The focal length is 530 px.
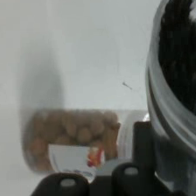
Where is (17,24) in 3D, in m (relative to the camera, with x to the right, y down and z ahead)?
(-0.072, -0.066, 0.481)

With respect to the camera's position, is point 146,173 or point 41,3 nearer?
point 146,173

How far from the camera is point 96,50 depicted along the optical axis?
0.58 m

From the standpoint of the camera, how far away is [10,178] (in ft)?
1.56

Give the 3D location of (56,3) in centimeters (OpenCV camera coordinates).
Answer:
(-4.1, -9.3, 52.5)

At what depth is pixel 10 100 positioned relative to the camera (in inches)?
18.68

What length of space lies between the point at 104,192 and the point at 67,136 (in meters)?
0.31

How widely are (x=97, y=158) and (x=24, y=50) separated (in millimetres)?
124

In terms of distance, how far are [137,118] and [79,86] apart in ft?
0.44

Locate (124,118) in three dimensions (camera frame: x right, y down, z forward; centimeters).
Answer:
(2.2, 1.7, 44.3)

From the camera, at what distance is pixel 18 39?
0.48 metres

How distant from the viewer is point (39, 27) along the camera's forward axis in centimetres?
50.4

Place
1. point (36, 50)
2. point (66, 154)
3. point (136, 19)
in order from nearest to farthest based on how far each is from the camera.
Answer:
point (66, 154) < point (36, 50) < point (136, 19)

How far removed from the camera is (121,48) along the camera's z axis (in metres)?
0.62

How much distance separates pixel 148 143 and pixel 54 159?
0.31 m

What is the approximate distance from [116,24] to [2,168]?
0.23 m

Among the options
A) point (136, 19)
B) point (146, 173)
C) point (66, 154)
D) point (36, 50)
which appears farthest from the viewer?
point (136, 19)

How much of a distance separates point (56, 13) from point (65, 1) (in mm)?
20

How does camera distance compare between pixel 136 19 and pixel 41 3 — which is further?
pixel 136 19

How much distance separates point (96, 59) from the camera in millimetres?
583

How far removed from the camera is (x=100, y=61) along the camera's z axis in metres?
0.59

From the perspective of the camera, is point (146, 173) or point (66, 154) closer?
point (146, 173)

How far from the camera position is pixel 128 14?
0.64 m
